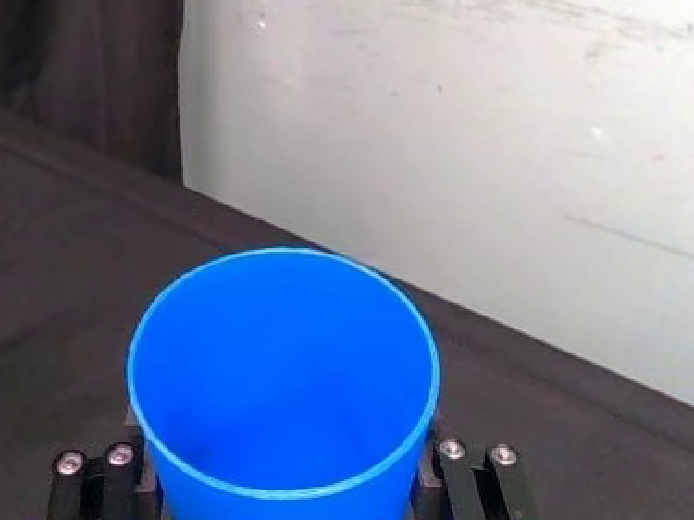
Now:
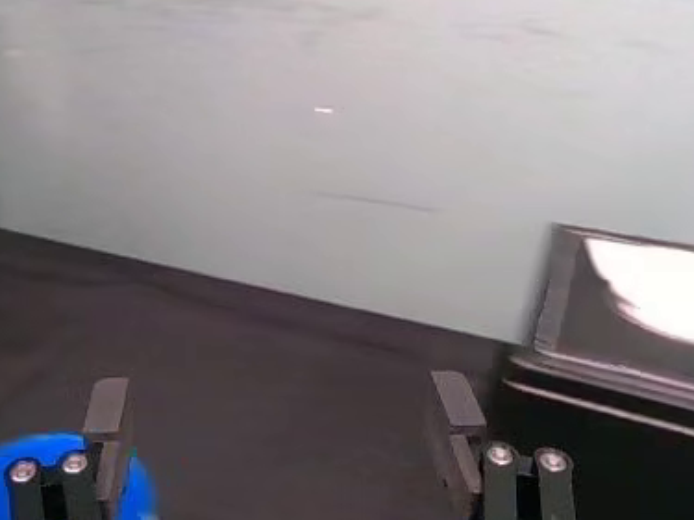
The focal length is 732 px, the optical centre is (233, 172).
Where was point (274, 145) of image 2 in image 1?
[530, 160]
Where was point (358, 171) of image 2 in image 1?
[626, 204]
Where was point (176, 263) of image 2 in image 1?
[394, 262]
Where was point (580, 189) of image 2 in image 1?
out of view
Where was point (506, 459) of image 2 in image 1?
on the gripper
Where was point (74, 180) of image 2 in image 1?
[302, 160]
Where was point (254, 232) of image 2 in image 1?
[488, 246]
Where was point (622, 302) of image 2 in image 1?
out of view
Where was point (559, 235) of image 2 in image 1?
out of view
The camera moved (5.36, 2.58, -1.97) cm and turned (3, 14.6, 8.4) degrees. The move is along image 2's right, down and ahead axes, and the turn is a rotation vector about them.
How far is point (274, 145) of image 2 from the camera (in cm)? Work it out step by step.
In image 1: (530, 160)
Lens distortion: small
With the camera's turn undone = (530, 160) rotated by (-3, -14.6, -8.4) degrees = (328, 171)
Disparity in x = 328 - 274 = 54 px
Pixels from centre = 328 - 233 = 95 px
Depth = (focal length × move right - pixels from centre × move ahead) / disparity = (732 × 5.36 - 95 × (-1.97)) / 54 = (3923.52 - (-187.15)) / 54 = 4110.67 / 54 = 76.1 cm
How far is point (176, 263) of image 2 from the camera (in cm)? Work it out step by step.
In image 1: (394, 262)
Lens distortion: small
With the camera's turn undone = (394, 262) rotated by (-3, -14.6, -8.4) degrees = (220, 288)
Disparity in x = 220 - 176 = 44 px
Pixels from centre = 220 - 233 = -13 px
Depth = (focal length × move right - pixels from centre × move ahead) / disparity = (732 × 5.36 - (-13) × (-1.97)) / 44 = (3923.52 - 25.61) / 44 = 3897.91 / 44 = 88.6 cm
